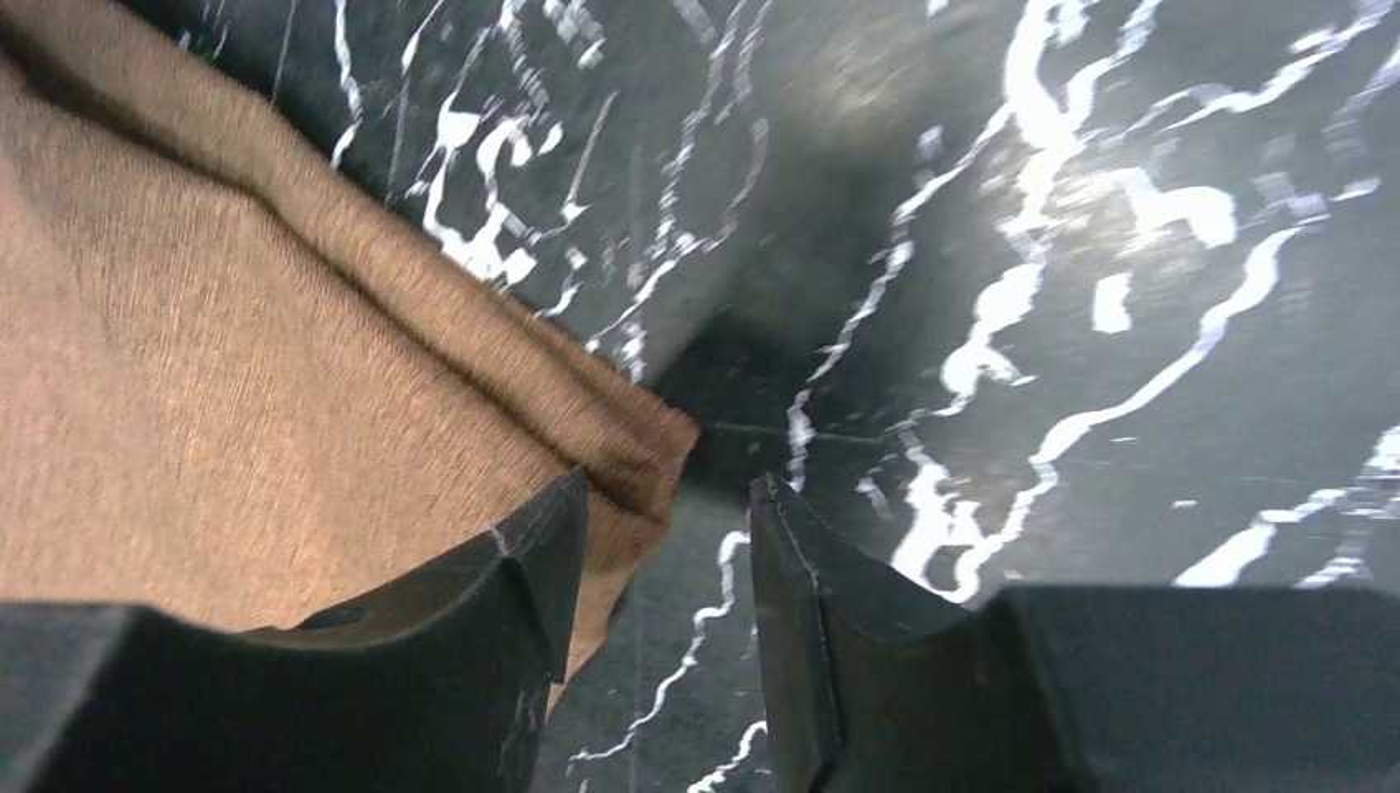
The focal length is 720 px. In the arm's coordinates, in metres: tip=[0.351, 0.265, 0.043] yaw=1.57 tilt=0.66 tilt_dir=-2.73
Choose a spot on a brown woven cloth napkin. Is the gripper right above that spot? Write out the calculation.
Brown woven cloth napkin: at (289, 403)
Where the gripper would land: (698, 449)
Offset right in the picture ≈ -0.109 m
Offset up in the picture ≈ 0.006 m
Picture right, in the arm's axes = (cos(yaw), sin(yaw)) = (cos(1.57), sin(1.57)) = (0.001, 1.000)
Picture up, in the arm's axes = (-sin(yaw), cos(yaw)) = (-1.000, 0.001)
Move = offset right × picture right + offset up × picture up = -0.109 × (0.001, 1.000) + 0.006 × (-1.000, 0.001) = (-0.006, -0.109) m
Target = tip + move = (0.351, 0.265) + (-0.006, -0.109) = (0.345, 0.156) m
Length of the move = √((-0.006)² + (-0.109)²) = 0.109 m
Lined up (within 0.02 m)? 0.109 ≥ 0.02, so no
